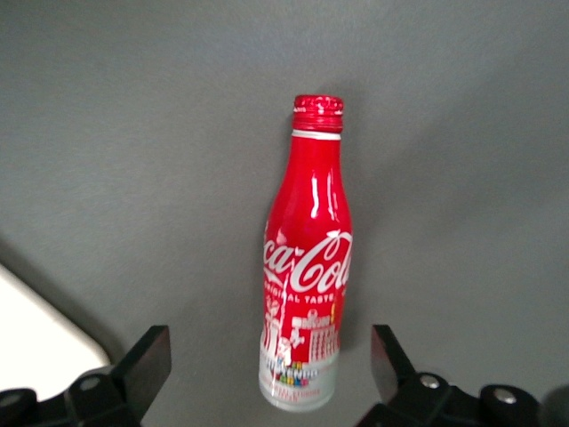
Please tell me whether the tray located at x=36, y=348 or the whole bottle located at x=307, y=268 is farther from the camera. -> the tray
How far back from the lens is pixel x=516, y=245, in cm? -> 23.5 centimeters
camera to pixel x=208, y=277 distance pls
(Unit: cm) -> 22.9 centimeters
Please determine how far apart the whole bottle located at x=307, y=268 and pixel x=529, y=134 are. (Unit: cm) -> 17.2 centimeters
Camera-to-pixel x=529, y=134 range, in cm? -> 21.7 centimeters
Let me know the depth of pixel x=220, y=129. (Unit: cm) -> 20.7 centimeters
